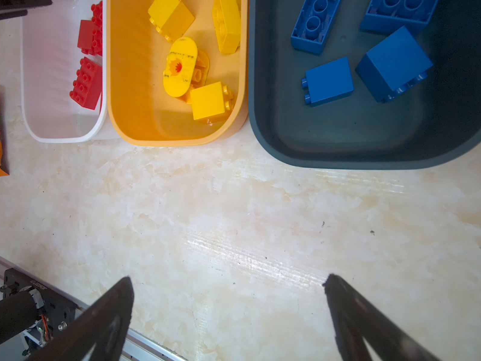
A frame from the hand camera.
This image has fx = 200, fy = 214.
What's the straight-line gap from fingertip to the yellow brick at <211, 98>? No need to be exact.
around 18 cm
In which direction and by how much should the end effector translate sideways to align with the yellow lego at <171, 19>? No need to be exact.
7 cm left
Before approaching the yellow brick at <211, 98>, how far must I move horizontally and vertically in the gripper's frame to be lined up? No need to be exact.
2 cm left, 6 cm up
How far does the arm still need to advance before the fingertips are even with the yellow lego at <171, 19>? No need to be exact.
around 23 cm
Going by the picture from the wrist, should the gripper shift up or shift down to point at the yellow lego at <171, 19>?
up
